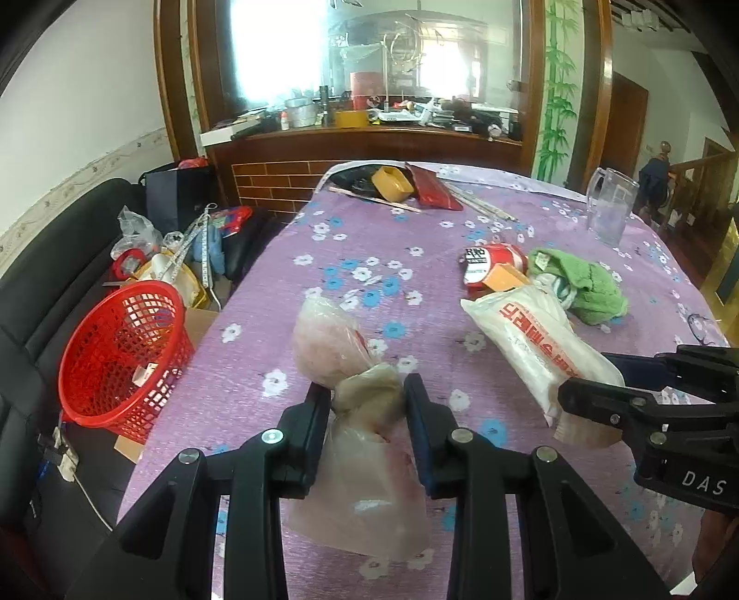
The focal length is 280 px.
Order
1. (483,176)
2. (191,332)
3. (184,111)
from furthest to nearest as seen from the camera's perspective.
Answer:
(184,111)
(483,176)
(191,332)

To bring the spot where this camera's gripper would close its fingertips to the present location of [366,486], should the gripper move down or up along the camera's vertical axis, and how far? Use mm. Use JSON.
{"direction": "down", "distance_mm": 24}

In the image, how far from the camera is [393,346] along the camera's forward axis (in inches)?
10.36

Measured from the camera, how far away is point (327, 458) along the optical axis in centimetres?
8.7

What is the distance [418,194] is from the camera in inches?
19.72

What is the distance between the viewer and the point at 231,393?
0.738 feet

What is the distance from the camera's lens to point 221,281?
31.72 inches

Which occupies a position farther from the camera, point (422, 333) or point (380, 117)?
point (380, 117)

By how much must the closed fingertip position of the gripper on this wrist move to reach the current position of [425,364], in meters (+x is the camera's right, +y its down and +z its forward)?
(0.052, 0.016, 0.119)

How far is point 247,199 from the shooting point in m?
1.074

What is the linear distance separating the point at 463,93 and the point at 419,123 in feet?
0.801

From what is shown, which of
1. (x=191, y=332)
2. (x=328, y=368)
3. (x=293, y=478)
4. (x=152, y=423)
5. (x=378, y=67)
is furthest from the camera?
(x=378, y=67)

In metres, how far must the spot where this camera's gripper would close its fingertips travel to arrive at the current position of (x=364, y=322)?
0.157

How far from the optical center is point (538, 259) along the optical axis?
0.275 metres

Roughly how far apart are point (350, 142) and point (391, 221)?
0.527 m

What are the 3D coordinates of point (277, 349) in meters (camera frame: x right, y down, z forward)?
(-0.087, 0.039, 0.262)

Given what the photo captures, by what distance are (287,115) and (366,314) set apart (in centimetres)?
90.2

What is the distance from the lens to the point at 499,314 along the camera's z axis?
14.9 cm

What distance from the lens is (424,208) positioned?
477 mm

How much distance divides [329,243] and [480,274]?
0.696 ft

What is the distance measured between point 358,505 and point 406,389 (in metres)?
0.050

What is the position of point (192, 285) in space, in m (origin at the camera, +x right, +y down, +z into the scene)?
(-0.508, -0.068, 0.711)

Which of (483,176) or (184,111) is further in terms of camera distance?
(184,111)

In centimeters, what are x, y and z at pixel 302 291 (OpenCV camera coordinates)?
(-7.6, -2.0, 32.4)

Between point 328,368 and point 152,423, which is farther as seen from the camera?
point 152,423

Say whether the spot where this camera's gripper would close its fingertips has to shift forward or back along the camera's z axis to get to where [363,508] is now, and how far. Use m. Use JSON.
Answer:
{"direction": "back", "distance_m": 0.054}

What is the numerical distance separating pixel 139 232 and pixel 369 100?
948 millimetres
